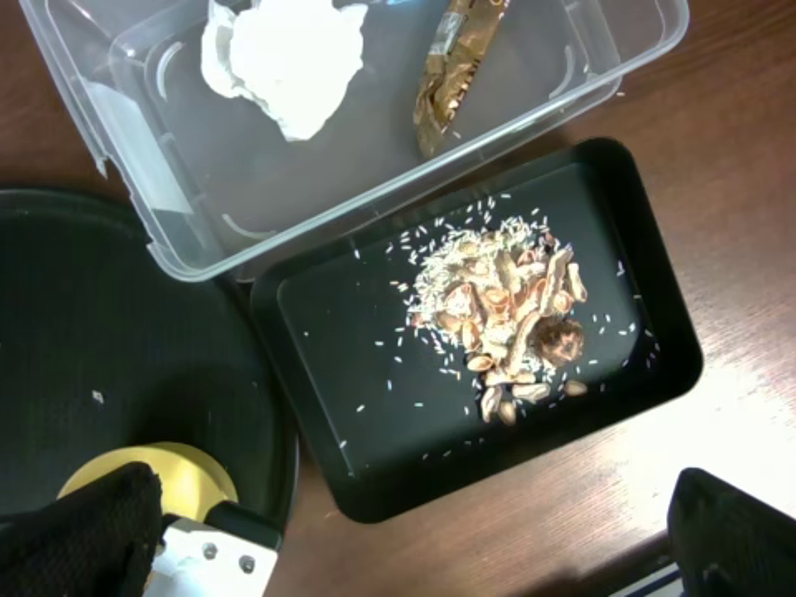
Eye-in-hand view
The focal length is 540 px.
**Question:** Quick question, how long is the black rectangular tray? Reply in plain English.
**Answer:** around 277 millimetres

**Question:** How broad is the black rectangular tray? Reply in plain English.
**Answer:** My estimate is 194 millimetres.

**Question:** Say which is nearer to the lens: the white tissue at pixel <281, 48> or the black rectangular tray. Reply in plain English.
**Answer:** The white tissue is nearer the lens.

